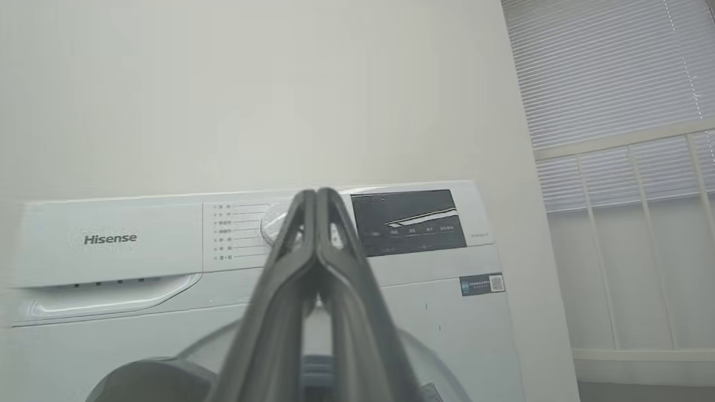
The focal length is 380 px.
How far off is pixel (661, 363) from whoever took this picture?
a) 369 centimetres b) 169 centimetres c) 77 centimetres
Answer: b
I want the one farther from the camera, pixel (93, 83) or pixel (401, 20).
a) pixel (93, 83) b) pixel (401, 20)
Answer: b
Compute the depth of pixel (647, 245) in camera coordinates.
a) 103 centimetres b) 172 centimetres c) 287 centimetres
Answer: b
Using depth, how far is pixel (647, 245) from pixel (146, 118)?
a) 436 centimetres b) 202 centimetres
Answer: b
